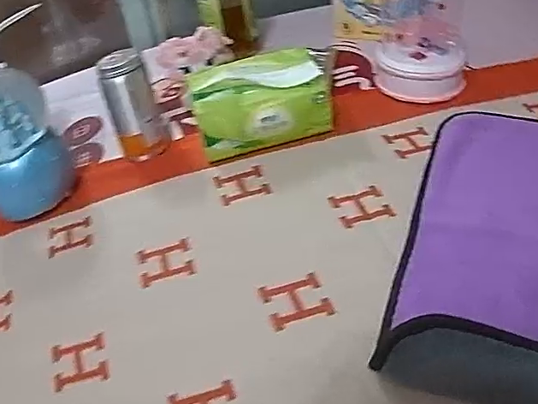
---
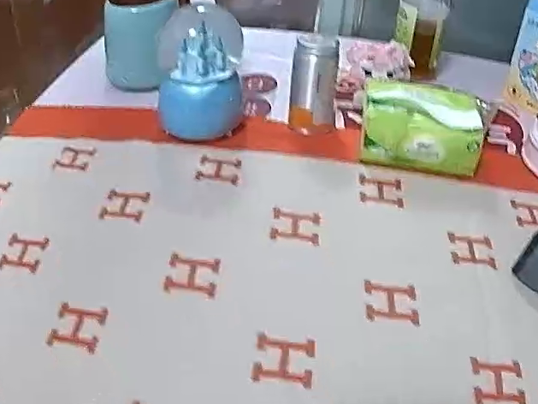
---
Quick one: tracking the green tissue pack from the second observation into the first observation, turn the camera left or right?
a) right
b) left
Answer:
b)
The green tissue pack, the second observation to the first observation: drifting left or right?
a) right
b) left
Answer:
b)
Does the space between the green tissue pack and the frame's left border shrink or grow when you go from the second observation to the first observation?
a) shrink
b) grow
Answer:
a)
